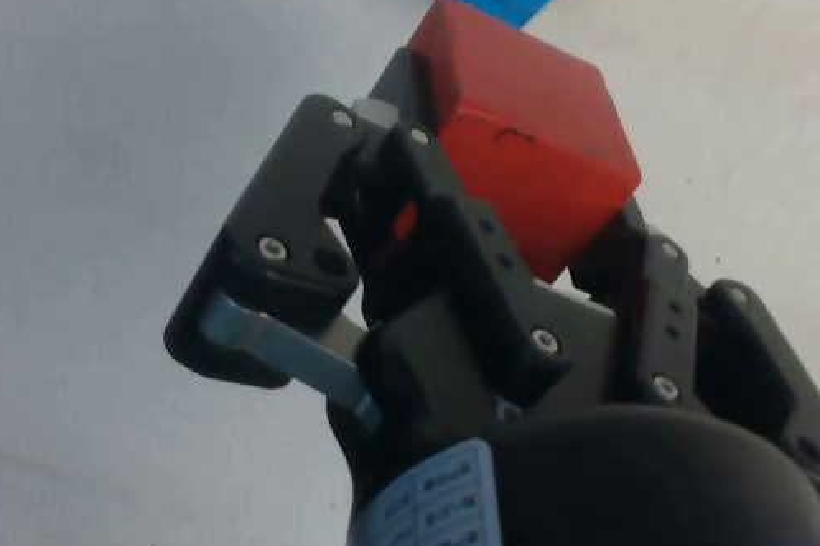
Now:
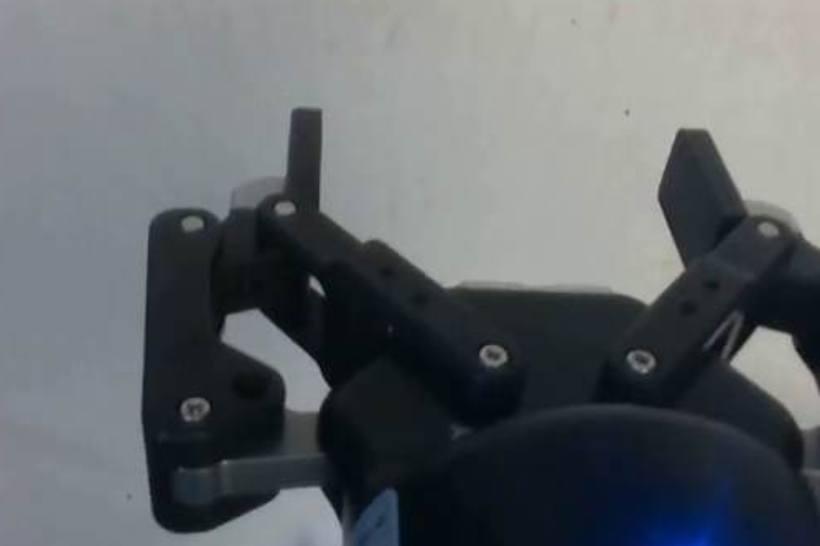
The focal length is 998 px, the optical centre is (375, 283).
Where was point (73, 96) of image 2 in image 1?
[197, 190]
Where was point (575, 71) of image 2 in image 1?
[683, 223]
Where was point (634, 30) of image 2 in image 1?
[747, 195]
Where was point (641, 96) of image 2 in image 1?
[738, 251]
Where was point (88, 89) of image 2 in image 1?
[213, 186]
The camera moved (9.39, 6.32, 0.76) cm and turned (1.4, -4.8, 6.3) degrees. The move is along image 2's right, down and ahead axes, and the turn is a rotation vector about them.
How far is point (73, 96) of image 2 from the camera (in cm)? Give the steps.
Same point in image 1: (197, 190)
Lens distortion: small
Corrected for the turn = (197, 190) rotated by (-1.4, 4.8, -6.3) degrees = (275, 231)
Parallax in x = 275 - 73 = 202 px
Pixels from centre = 275 - 375 = -100 px
Depth = (focal length * move right - pixels from centre * move ahead) / parallax = (998 * 9.39 - (-100) * 0.76) / 202 = (9371.22 - (-76)) / 202 = 9447.22 / 202 = 46.8 cm
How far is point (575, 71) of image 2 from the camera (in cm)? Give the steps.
Same point in image 1: (683, 223)
Lens distortion: small
Corrected for the turn = (683, 223) rotated by (-1.4, 4.8, -6.3) degrees = (769, 207)
Parallax in x = 769 - 575 = 194 px
Pixels from centre = 769 - 375 = 394 px
Depth = (focal length * move right - pixels from centre * move ahead) / parallax = (998 * 9.39 - 394 * 0.76) / 194 = (9371.22 - 299.44) / 194 = 9071.78 / 194 = 46.8 cm
